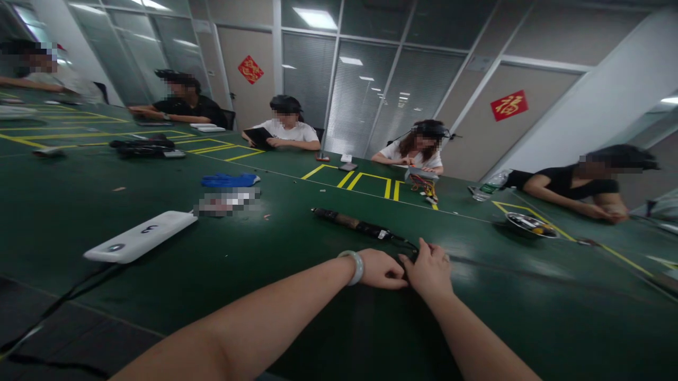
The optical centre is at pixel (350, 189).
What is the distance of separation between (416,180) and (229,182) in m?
0.792

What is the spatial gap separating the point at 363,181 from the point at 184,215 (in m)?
0.652

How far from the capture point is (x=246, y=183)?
602 millimetres

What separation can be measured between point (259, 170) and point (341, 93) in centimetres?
285.8

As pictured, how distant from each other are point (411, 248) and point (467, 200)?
0.683m

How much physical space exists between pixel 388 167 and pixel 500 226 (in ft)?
2.444

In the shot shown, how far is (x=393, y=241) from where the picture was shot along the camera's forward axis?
0.452 metres

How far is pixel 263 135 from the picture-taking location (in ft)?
3.520

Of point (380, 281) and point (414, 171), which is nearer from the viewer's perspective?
point (380, 281)

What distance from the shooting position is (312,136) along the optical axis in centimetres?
126.3

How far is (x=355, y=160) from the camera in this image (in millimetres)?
1133

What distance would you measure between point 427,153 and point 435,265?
1121 mm

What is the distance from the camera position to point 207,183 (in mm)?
573

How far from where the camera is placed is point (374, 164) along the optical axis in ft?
3.813

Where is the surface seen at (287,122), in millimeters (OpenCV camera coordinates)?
(-467, -653, 1207)

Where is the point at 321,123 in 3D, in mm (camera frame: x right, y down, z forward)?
(-1064, -3124, 5846)

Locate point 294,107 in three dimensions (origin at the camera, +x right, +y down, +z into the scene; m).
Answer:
(-0.402, -0.784, 1.175)

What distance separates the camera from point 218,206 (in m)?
0.478

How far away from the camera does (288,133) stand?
130.7cm
